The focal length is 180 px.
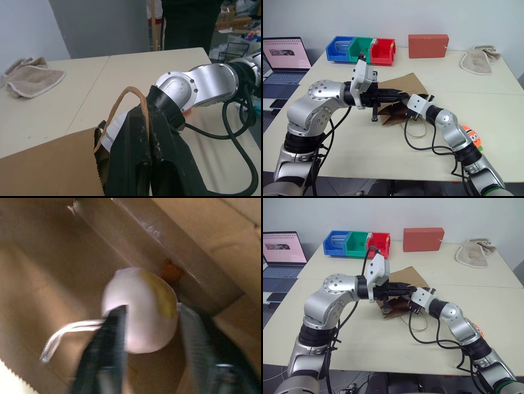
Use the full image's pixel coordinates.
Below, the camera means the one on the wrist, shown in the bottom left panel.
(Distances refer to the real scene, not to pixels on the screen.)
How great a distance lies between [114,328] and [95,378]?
0.072ft

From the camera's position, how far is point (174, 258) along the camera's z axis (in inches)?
8.82

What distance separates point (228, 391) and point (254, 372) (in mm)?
10

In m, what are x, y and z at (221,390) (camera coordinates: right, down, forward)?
(0.030, 0.031, 0.060)

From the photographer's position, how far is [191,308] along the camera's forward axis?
9.1cm

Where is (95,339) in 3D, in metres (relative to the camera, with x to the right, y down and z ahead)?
(-0.014, 0.017, 0.074)

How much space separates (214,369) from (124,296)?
0.271 feet

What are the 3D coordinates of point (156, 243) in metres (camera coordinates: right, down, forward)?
(0.033, -0.065, 0.225)

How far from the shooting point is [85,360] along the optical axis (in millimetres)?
68

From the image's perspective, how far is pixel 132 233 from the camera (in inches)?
8.92

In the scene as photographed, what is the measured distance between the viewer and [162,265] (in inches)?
8.92

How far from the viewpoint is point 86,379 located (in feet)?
0.202

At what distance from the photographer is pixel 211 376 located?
0.062 meters

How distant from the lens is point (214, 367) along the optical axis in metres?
0.061

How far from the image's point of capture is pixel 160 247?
22.5 centimetres

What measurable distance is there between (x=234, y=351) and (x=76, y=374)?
0.056 meters
